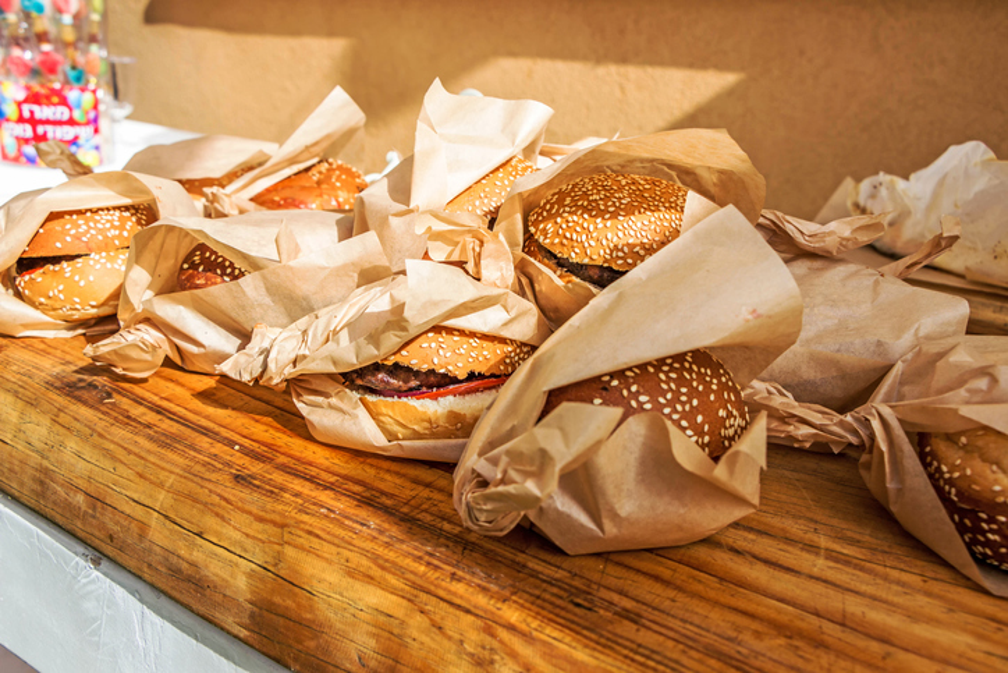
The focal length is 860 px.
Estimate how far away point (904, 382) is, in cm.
51.8
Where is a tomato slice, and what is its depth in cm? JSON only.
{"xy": [461, 389], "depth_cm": 50.0}
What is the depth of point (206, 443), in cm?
51.9
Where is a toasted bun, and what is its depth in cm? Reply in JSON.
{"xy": [671, 397], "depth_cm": 45.2}
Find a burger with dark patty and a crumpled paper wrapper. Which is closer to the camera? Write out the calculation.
Burger with dark patty: at (436, 382), depth ≈ 50.3 cm
Crumpled paper wrapper: at (643, 449), depth ≈ 42.0 cm
Comparison: 42.0 < 50.3
Closer: crumpled paper wrapper
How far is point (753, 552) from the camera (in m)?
0.450
